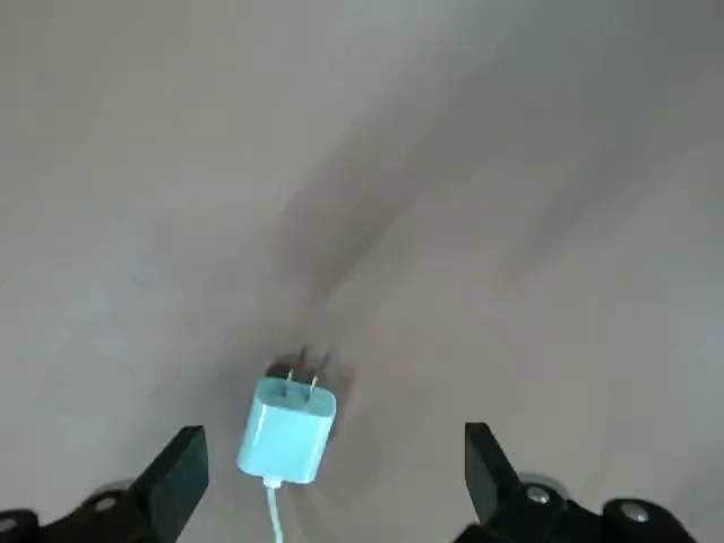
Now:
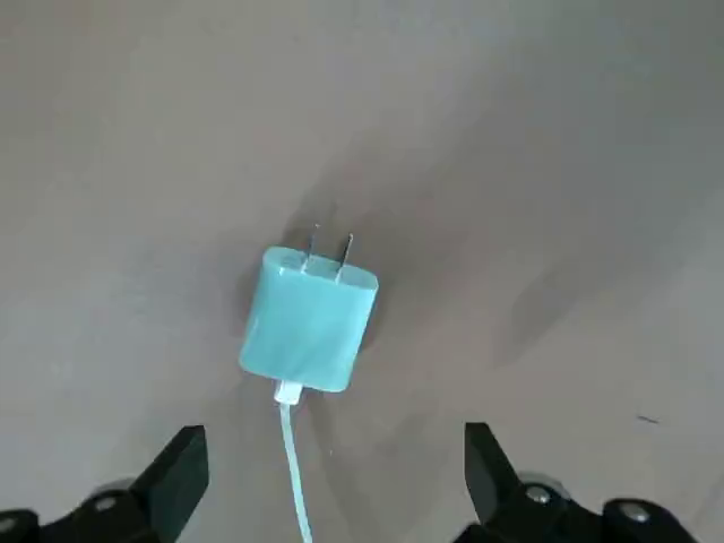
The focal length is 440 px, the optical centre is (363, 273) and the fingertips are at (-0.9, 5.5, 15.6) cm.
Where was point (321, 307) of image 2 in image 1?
[293, 432]
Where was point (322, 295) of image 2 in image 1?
[295, 423]
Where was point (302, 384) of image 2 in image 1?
[281, 478]
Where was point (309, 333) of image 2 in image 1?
[286, 448]
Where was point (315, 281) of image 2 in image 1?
[290, 414]
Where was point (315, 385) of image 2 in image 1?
[290, 479]
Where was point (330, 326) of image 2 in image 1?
[299, 444]
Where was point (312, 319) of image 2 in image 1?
[288, 439]
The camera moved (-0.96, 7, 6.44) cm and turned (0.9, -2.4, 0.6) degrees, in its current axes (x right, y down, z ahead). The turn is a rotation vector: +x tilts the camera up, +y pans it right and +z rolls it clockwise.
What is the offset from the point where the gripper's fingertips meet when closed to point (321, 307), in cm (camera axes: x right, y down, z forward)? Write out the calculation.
Match in image 1: (293, 432)
Lens distortion: small
Corrected for the turn = (293, 432) rotated by (-0.9, 2.4, -0.6) degrees = (313, 440)
Disparity in y = 440 - 307 = 133 px
Pixels from centre = 440 - 273 = 167 px
Depth = (focal length * move down - pixels from centre * move ahead) / disparity = (440 * 7 - 167 * 6.44) / 133 = (3080 - 1075.48) / 133 = 2004.52 / 133 = 15.1 cm
Right of the camera = (x - centre x) * depth / focal length = (321 - 363) * 15.1 / 440 = -1.4 cm
Down from the camera = (y - centre y) * depth / focal length = (307 - 273) * 15.1 / 440 = 1.2 cm
From the fingertips = (right, down, depth) - fingertips = (-1.4, 1.2, 15.1) - (-0.9, 5.5, 15.6) = (-0.5, -4.3, -0.5) cm
Between the fingers? no
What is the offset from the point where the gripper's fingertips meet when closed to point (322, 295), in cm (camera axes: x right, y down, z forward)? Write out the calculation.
Match in image 1: (295, 423)
Lens distortion: small
Corrected for the turn = (295, 423) rotated by (-0.9, 2.4, -0.6) degrees = (315, 431)
Disparity in y = 431 - 295 = 136 px
Pixels from centre = 431 - 273 = 158 px
Depth = (focal length * move down - pixels from centre * move ahead) / disparity = (440 * 7 - 158 * 6.44) / 136 = (3080 - 1017.52) / 136 = 2062.48 / 136 = 15.2 cm
Right of the camera = (x - centre x) * depth / focal length = (322 - 363) * 15.2 / 440 = -1.4 cm
Down from the camera = (y - centre y) * depth / focal length = (295 - 273) * 15.2 / 440 = 0.8 cm
From the fingertips = (right, down, depth) - fingertips = (-1.4, 0.8, 15.2) - (-0.9, 5.5, 15.6) = (-0.5, -4.7, -0.4) cm
Between the fingers? no
